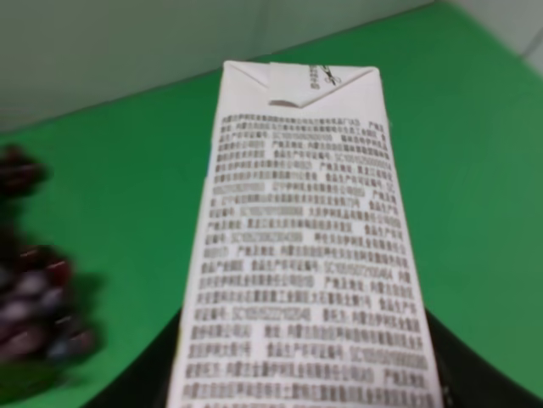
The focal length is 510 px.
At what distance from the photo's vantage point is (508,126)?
0.65 metres

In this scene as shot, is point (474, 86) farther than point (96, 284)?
Yes

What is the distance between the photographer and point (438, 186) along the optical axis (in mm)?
555

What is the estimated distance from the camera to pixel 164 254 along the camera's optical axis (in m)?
0.43

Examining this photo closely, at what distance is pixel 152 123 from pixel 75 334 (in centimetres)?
23.1

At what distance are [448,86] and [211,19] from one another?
32.2 centimetres

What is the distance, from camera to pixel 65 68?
0.47 metres

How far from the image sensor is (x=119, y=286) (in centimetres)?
40.8

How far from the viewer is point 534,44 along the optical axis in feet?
2.35

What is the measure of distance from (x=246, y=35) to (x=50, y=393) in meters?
0.41

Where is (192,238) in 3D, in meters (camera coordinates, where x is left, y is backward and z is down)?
(0.068, -0.449, 0.032)

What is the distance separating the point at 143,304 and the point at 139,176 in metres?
0.13

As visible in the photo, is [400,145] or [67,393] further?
[400,145]

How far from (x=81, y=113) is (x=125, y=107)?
1.70 inches

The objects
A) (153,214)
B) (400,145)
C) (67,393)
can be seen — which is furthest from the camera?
(400,145)

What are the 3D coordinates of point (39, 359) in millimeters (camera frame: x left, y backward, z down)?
(146, -329, 100)

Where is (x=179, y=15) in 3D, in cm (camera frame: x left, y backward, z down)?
(8.9, -50.7, -18.1)

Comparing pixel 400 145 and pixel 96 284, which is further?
pixel 400 145

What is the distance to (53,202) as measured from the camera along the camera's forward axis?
437mm

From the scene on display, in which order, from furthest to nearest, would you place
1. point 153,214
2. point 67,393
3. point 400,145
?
point 400,145 > point 153,214 > point 67,393

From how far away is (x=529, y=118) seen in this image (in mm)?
672

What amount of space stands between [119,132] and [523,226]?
0.42 metres

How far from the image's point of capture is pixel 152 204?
461mm
